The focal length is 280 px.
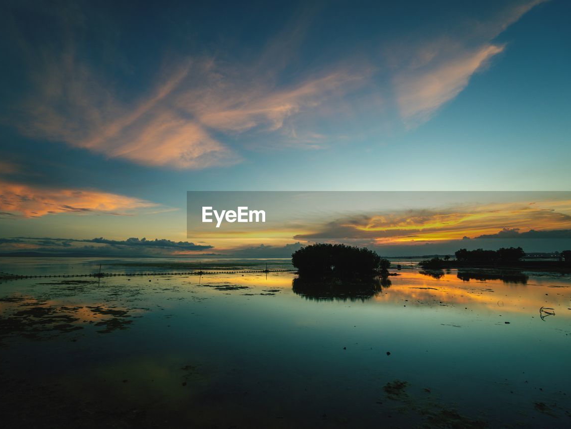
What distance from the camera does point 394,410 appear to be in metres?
9.53

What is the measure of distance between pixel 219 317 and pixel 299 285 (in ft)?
95.7

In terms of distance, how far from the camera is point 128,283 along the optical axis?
163 ft

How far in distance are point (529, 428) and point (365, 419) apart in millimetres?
4866

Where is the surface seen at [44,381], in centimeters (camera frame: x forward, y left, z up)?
(1129, 988, -690)

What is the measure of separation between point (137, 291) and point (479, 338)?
39.2 m

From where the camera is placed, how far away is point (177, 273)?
249 feet

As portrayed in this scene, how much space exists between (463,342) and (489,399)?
25.4 ft

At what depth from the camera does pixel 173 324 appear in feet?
70.5

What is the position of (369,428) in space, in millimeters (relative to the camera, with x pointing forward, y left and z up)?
(8508, -2555, -6560)

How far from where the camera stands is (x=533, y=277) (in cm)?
6262

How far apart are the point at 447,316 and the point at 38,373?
28039mm

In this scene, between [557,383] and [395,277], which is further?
[395,277]

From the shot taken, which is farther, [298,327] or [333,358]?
[298,327]

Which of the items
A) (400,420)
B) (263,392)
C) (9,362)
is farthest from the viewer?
(9,362)

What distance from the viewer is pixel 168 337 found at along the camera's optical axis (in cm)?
1788

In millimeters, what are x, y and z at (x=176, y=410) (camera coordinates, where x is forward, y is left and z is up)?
(9397, 3707, -6675)

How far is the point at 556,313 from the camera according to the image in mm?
25256

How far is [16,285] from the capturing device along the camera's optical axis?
4239 centimetres

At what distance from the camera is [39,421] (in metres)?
8.64

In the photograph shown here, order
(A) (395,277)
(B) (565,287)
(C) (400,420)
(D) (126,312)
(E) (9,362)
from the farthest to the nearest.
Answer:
(A) (395,277) → (B) (565,287) → (D) (126,312) → (E) (9,362) → (C) (400,420)

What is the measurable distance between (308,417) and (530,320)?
23.9 m

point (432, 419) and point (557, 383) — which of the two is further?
point (557, 383)
